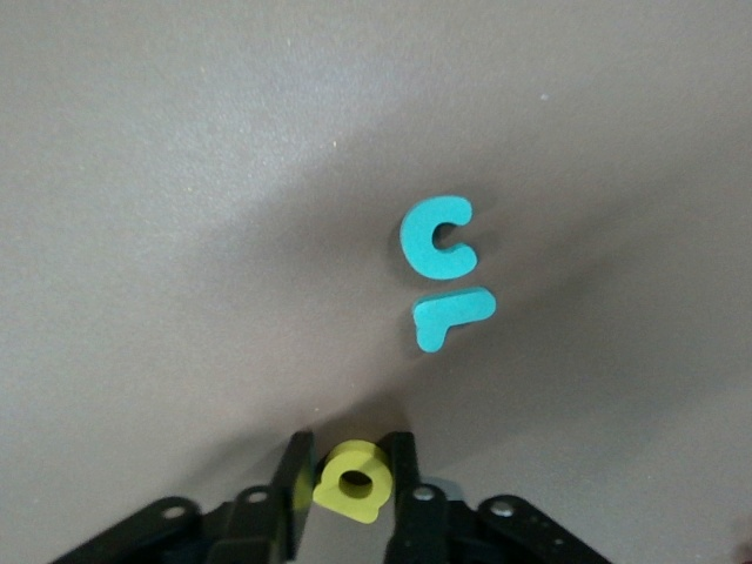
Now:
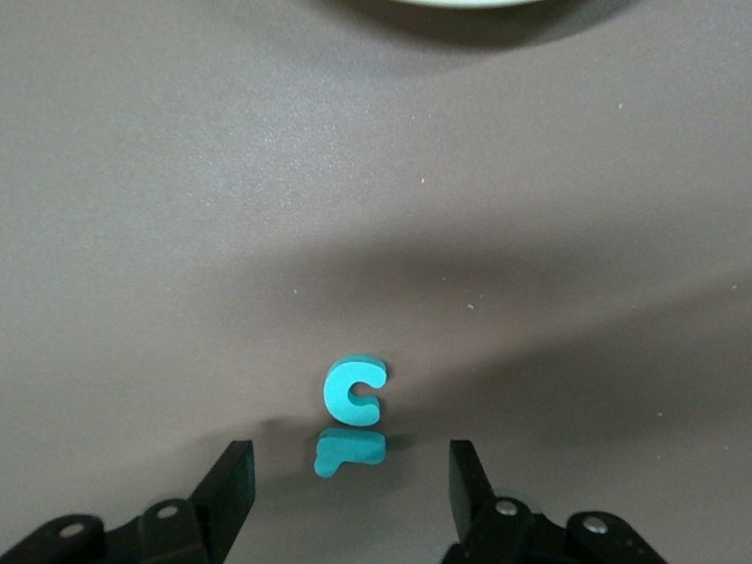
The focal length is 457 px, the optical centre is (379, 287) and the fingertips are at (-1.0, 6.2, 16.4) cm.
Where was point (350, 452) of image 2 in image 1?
[455, 313]
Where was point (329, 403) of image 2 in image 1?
[413, 257]
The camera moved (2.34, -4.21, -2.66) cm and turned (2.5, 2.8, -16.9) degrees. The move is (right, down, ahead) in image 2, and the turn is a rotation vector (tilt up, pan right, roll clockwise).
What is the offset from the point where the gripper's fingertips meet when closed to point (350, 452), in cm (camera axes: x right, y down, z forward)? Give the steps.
In image 1: (455, 313)
Lens distortion: small
Without the rotation = (455, 313) rotated by (-2.5, -2.8, 16.9) degrees = (419, 350)
Parallax in y = 350 - 452 = -102 px
Pixels from centre = 350 - 287 = 63 px
Depth = (focal length * move down - pixels from centre * move ahead) / parallax = (457 * (-4.21) - 63 * (-2.66)) / (-102) = (-1923.97 - (-167.58)) / (-102) = -1756.39 / (-102) = 17.2 cm
Right of the camera = (x - centre x) * depth / focal length = (350 - 379) * 17.2 / 457 = -1.1 cm
Down from the camera = (y - centre y) * depth / focal length = (452 - 287) * 17.2 / 457 = 6.2 cm
From the fingertips = (right, down, depth) - fingertips = (-1.1, 6.2, 17.2) - (-1.0, 6.2, 16.4) = (-0.1, 0.0, 0.8) cm
Between the fingers? maybe
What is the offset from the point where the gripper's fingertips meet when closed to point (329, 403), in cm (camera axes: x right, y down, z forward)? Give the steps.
In image 1: (413, 257)
Lens distortion: small
Without the rotation = (413, 257) rotated by (-2.5, -2.8, 16.9) degrees = (395, 285)
Parallax in y = 285 - 403 = -118 px
Pixels from centre = 285 - 287 = -2 px
Depth = (focal length * move down - pixels from centre * move ahead) / parallax = (457 * (-4.21) - (-2) * (-2.66)) / (-118) = (-1923.97 - 5.32) / (-118) = -1929.29 / (-118) = 16.3 cm
Right of the camera = (x - centre x) * depth / focal length = (329 - 379) * 16.3 / 457 = -1.8 cm
Down from the camera = (y - centre y) * depth / focal length = (403 - 287) * 16.3 / 457 = 4.1 cm
From the fingertips = (right, down, depth) - fingertips = (-1.8, 4.1, 16.3) - (-1.0, 6.2, 16.4) = (-0.8, -2.1, -0.1) cm
Between the fingers? no
